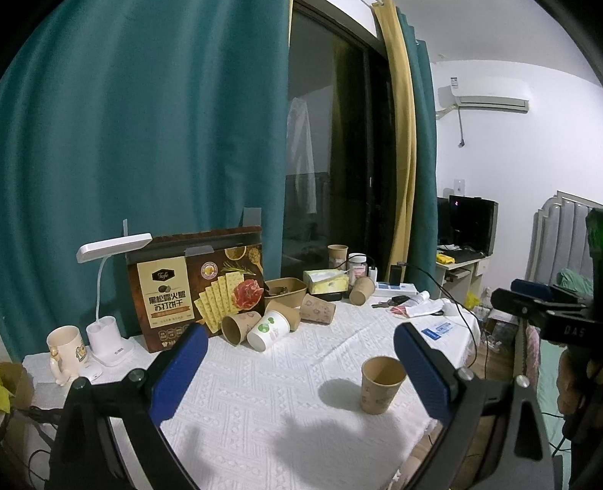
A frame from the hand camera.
Input: How far back from the lens is the spot at (x=480, y=245)?
1. 148.9 centimeters 2. 313.7 centimeters
Output: 1
Input: How far back from the lens is the spot at (x=215, y=423)?
1. 43.2 centimeters 2. 27.2 centimeters
Output: 2
Input: How far back from the lens is the spot at (x=432, y=162)?
1. 25.5 centimeters 2. 227.8 centimeters 3. 109.8 centimeters 4. 52.9 centimeters
Output: 3
Input: How far back from the lens is the spot at (x=331, y=191)?
1. 79.4 centimeters 2. 148.1 centimeters
Output: 2
